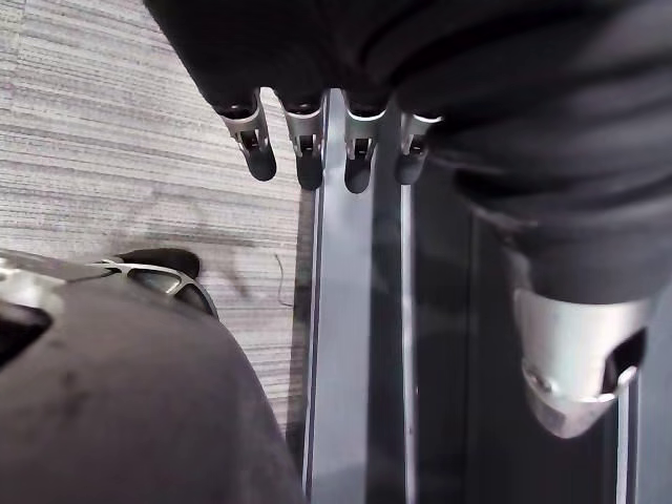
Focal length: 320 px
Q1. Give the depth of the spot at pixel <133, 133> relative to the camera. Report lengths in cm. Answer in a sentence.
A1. The estimated depth of the spot at pixel <133, 133> from the camera is 52.3 cm.

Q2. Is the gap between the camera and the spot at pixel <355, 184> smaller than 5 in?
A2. No.

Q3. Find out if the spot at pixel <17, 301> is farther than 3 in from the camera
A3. Yes.

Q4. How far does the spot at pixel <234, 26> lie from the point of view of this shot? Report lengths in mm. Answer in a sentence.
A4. From where the picture was taken, the spot at pixel <234, 26> is about 65 mm away.

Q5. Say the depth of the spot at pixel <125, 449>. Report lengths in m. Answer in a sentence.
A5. Relative to the camera, the spot at pixel <125, 449> sits at a depth of 0.100 m.

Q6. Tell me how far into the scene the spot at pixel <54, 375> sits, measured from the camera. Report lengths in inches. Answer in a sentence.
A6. The camera is separated from the spot at pixel <54, 375> by 4.3 in.

